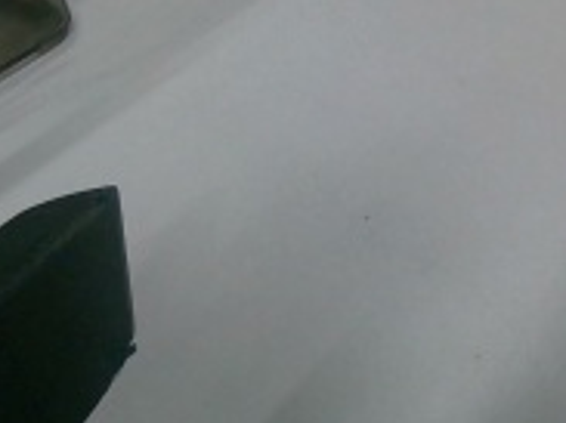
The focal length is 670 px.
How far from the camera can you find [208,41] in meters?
0.189

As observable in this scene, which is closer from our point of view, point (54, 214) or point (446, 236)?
point (54, 214)

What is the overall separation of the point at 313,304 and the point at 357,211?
0.083 ft

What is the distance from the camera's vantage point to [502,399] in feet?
0.424

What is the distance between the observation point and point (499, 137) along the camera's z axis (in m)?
0.165

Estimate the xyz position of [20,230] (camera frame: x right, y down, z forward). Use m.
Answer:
(-0.029, 0.002, 0.080)

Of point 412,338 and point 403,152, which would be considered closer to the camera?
point 412,338

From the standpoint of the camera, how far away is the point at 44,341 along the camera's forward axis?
7.4cm

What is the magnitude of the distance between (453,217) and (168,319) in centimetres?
6.6

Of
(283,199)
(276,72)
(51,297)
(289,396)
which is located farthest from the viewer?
(276,72)

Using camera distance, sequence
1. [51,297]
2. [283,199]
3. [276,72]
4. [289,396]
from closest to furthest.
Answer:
[51,297] → [289,396] → [283,199] → [276,72]

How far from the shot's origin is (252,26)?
0.628 feet

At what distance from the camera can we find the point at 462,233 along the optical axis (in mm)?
150

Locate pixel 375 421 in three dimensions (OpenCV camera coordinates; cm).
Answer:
(1.8, 4.0, 12.9)

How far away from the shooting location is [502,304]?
0.140 metres

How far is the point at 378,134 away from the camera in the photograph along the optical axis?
0.167 metres

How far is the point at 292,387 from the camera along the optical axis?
0.439 ft

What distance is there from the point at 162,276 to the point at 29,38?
79 millimetres

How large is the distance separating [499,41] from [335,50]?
0.156 feet

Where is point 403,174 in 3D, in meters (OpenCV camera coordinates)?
(0.029, -0.009, 0.160)

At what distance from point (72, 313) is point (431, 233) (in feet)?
0.301

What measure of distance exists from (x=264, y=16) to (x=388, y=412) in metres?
0.117

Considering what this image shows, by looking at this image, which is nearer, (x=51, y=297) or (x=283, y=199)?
(x=51, y=297)
